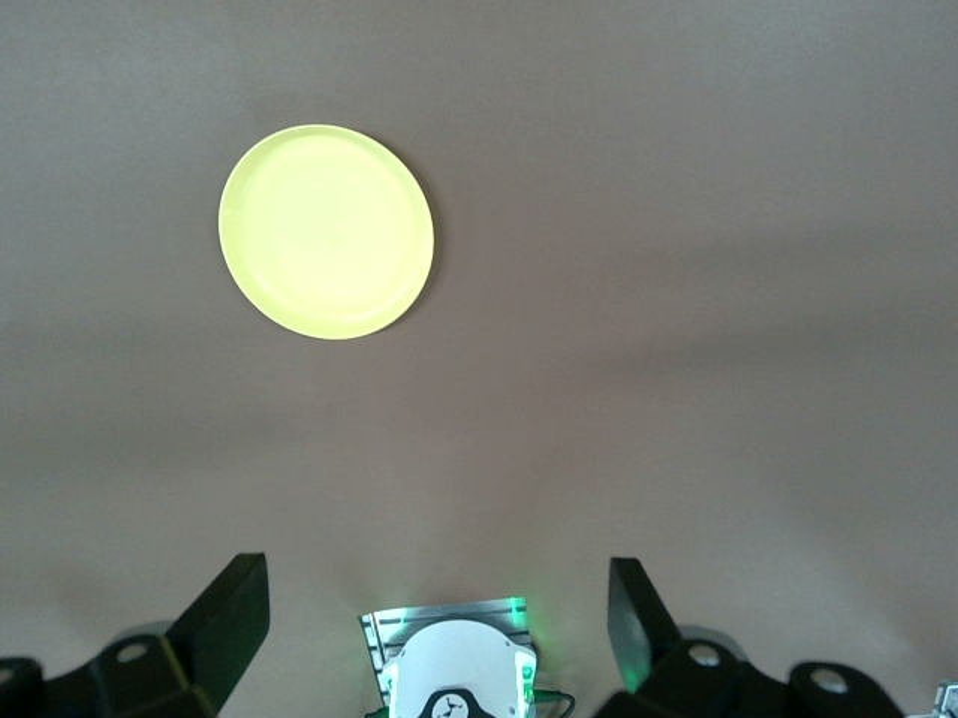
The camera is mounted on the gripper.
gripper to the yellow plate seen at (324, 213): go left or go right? left
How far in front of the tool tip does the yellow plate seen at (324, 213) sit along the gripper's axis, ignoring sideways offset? 36.0 centimeters
